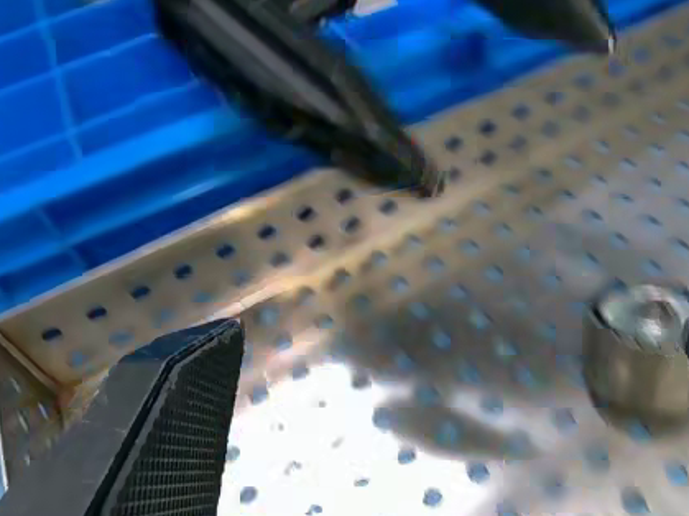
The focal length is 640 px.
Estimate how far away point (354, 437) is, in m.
0.192
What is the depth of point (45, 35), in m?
0.305
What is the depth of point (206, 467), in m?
0.082
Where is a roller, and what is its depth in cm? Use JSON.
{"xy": [643, 349], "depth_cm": 16.7}
